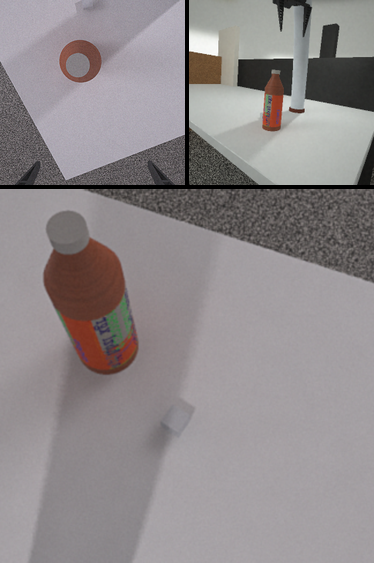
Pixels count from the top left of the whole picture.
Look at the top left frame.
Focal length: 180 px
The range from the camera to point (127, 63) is 0.435 metres.
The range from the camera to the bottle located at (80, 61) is 0.225 metres.
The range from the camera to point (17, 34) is 0.416 metres.
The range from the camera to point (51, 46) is 0.423 metres.
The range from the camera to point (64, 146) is 0.485 metres.
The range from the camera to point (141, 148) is 0.490 metres.
